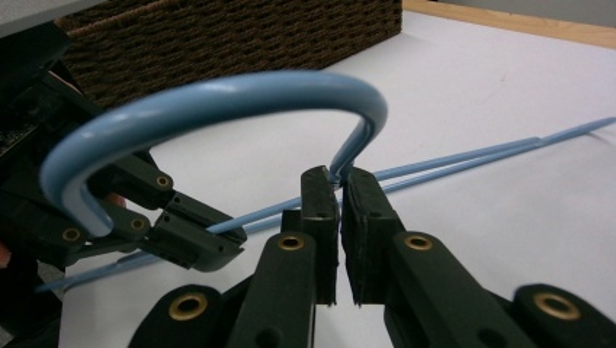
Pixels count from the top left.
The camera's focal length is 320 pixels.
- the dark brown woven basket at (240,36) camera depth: 32 centimetres
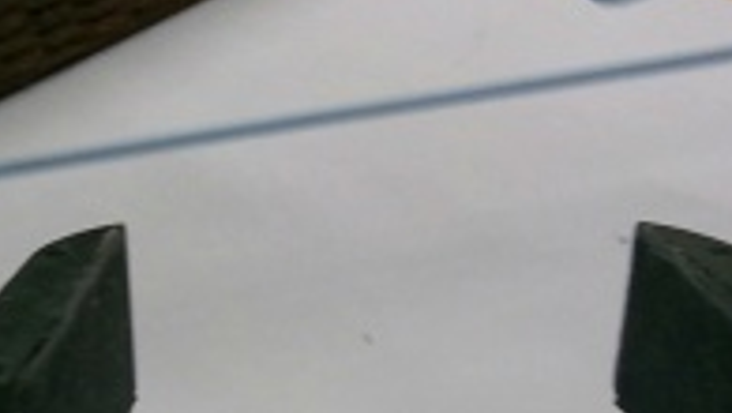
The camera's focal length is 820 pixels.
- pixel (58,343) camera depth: 7 centimetres
